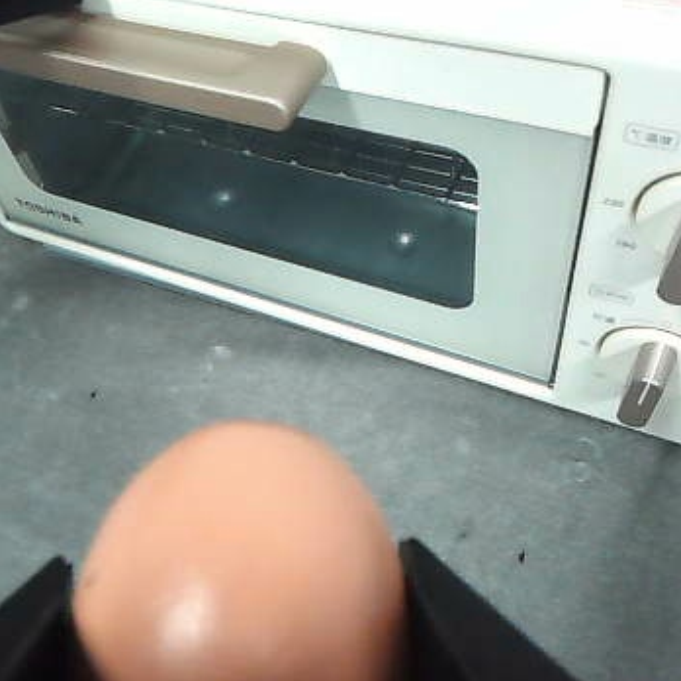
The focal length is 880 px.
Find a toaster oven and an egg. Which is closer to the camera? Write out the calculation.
Toaster oven: at (521, 155), depth ~ 26.3 cm
Egg: at (239, 603), depth ~ 9.5 cm
Comparison: 9.5 < 26.3
Closer: egg
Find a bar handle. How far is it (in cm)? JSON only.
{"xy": [218, 77], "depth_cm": 26.2}
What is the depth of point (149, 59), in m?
0.273
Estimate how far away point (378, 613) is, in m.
0.100
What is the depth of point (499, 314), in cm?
33.6
